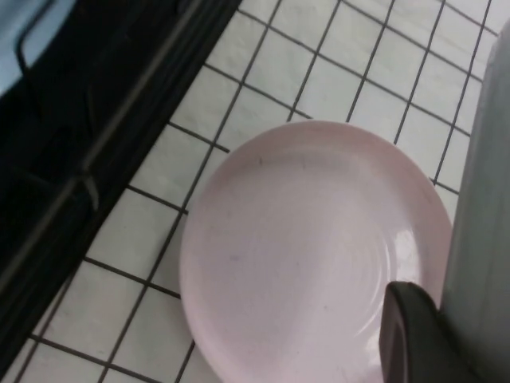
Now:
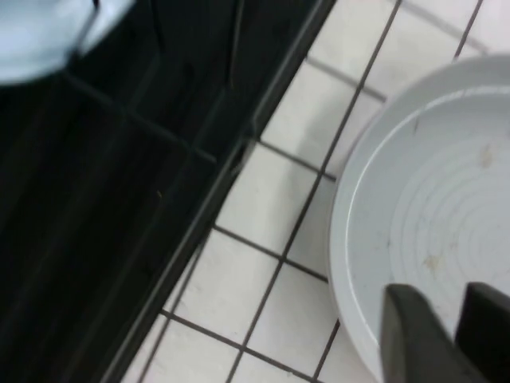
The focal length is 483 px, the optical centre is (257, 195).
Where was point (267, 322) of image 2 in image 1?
[131, 341]
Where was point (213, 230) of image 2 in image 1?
[83, 262]
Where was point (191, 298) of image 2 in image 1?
[59, 322]
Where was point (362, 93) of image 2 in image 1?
[215, 149]
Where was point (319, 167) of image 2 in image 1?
[180, 206]
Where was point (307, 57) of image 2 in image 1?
[169, 123]
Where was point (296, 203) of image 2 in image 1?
[159, 237]
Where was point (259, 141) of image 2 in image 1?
[128, 187]
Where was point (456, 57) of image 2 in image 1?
[288, 121]
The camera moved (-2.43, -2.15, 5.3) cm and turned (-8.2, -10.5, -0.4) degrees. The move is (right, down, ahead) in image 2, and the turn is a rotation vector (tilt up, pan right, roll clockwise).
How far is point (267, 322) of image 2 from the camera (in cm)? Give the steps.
Match in image 1: (131, 341)
Lens distortion: small
Corrected for the turn = (131, 341) rotated by (8.2, 10.5, 0.4) degrees = (224, 264)
Parallax in y = 264 − 322 = -58 px
Pixels from centre = 264 − 195 = 69 px
Depth = (focal length × move down − pixels from centre × move ahead) / parallax = (483 × (-2.15) − 69 × 5.3) / (-58) = (-1038.45 − 365.7) / (-58) = -1404.15 / (-58) = 24.2 cm
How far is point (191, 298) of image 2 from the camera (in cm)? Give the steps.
Match in image 1: (59, 322)
Lens distortion: small
Corrected for the turn = (59, 322) rotated by (8.2, 10.5, 0.4) degrees = (159, 244)
Parallax in y = 244 − 298 = -54 px
Pixels from centre = 244 − 195 = 49 px
Depth = (focal length × move down − pixels from centre × move ahead) / parallax = (483 × (-2.15) − 49 × 5.3) / (-54) = (-1038.45 − 259.7) / (-54) = -1298.15 / (-54) = 24.0 cm
